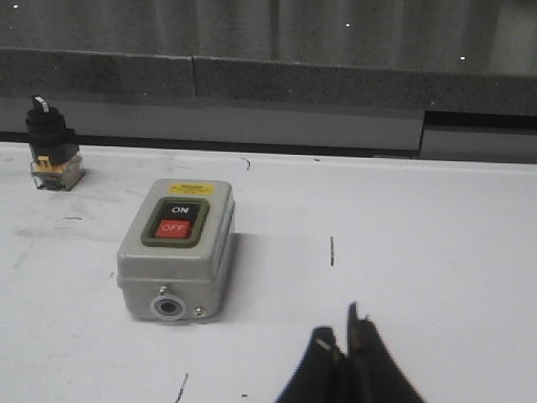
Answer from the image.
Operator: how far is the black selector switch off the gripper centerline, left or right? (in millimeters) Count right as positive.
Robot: -238
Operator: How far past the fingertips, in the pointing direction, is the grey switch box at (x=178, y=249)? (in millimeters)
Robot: 184
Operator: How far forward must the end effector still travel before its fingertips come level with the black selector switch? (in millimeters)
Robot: 324
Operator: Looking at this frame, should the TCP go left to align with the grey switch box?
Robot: yes
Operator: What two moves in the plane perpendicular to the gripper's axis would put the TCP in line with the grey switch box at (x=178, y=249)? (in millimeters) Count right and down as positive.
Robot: -97, 52
